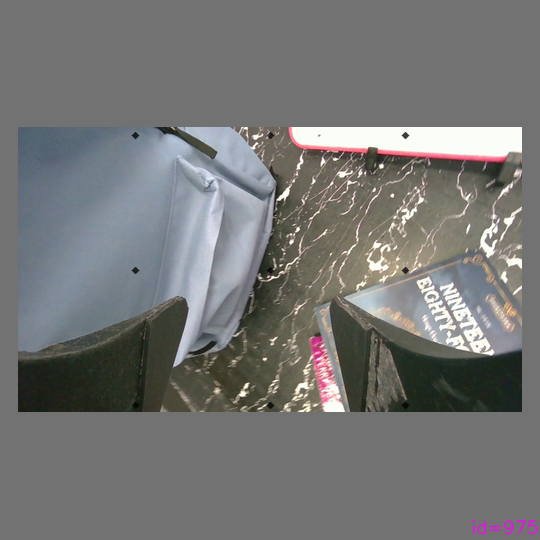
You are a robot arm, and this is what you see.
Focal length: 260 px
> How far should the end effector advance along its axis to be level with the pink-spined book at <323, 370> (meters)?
approximately 0.040 m
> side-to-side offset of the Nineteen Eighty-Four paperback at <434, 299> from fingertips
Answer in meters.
right: 0.200 m
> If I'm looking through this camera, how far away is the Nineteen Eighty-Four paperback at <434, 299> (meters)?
approximately 0.297 m
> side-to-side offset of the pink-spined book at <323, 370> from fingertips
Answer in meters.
right: 0.082 m
